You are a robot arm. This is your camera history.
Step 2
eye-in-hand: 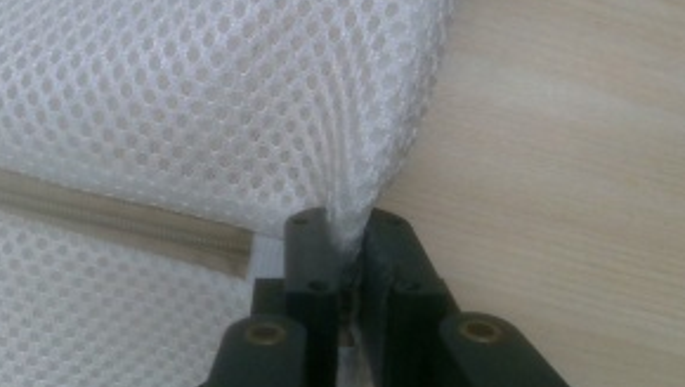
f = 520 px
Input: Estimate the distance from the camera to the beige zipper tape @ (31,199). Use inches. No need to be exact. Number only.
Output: 5
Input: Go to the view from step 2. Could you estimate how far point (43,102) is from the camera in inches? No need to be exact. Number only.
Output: 4
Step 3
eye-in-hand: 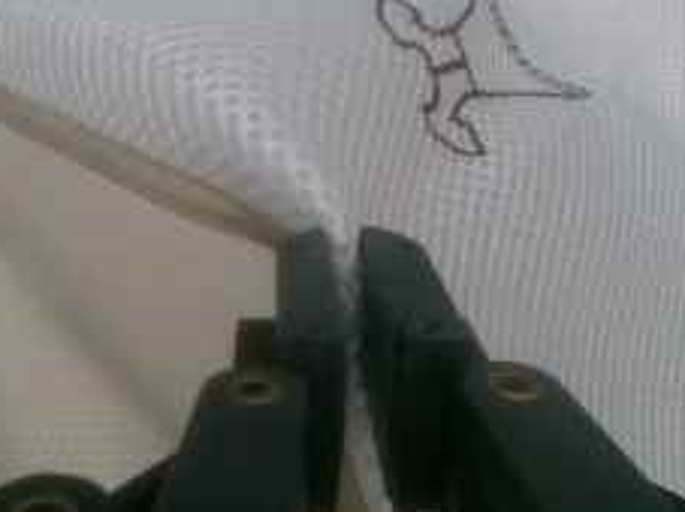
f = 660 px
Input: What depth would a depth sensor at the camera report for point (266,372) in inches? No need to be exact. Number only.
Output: 3
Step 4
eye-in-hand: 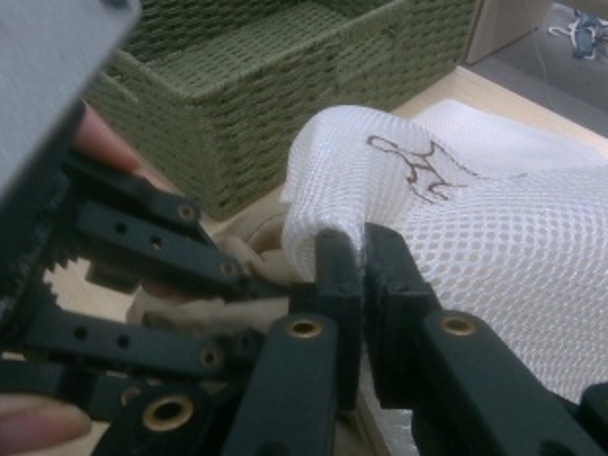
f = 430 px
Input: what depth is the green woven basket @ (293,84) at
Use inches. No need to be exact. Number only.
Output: 13
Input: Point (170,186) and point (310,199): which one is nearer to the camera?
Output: point (310,199)
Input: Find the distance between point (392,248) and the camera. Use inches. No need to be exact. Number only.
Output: 4
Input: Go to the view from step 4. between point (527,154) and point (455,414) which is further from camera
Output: point (527,154)
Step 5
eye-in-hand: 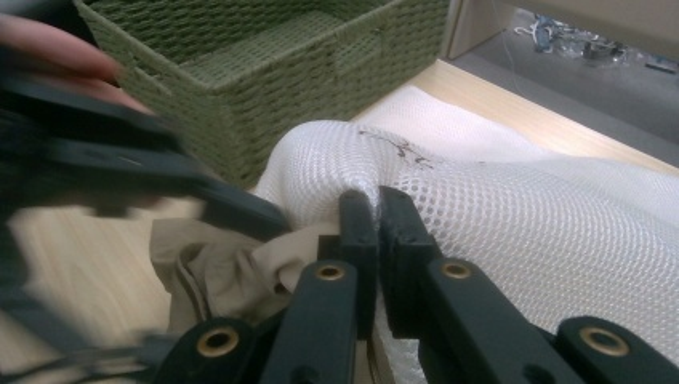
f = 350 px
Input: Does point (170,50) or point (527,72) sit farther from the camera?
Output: point (527,72)
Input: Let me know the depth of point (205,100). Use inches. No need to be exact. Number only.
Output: 11
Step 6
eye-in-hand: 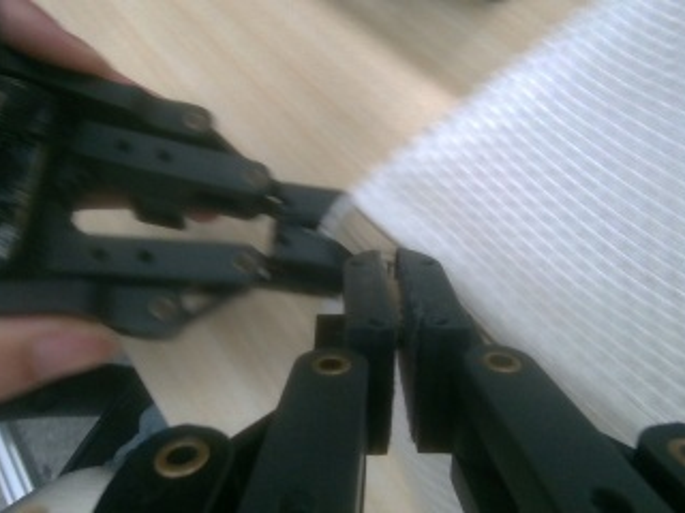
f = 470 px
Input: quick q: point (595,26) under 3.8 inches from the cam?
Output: nope
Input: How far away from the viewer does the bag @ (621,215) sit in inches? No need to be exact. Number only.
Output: 6
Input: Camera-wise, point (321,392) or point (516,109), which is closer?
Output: point (321,392)
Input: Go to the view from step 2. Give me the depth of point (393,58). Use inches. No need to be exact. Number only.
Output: 4
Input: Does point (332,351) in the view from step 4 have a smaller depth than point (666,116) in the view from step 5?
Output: yep
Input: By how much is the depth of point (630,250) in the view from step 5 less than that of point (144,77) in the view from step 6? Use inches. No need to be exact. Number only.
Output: 4
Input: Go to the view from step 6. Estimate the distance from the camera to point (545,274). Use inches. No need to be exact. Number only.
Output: 6
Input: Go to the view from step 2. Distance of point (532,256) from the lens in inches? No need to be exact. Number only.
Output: 6
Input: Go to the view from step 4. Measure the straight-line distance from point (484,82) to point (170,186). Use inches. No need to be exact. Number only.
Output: 15
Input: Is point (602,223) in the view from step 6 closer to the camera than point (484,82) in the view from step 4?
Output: yep
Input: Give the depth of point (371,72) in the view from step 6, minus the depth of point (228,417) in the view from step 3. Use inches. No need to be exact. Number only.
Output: 5
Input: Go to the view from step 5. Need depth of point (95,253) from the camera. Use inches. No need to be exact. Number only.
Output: 12
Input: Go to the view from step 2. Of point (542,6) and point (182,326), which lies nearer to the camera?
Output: point (182,326)
